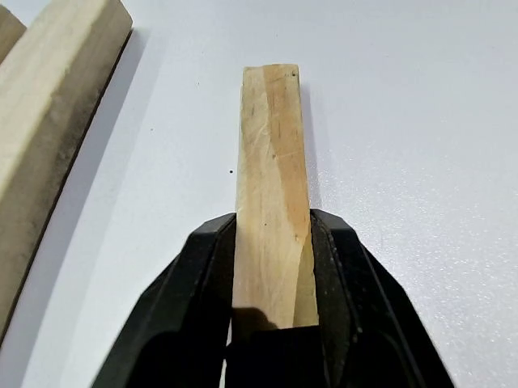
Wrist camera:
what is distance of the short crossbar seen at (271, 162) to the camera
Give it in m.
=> I'd estimate 0.111 metres.
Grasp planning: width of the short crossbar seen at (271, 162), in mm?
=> About 30 millimetres, judging by the image.
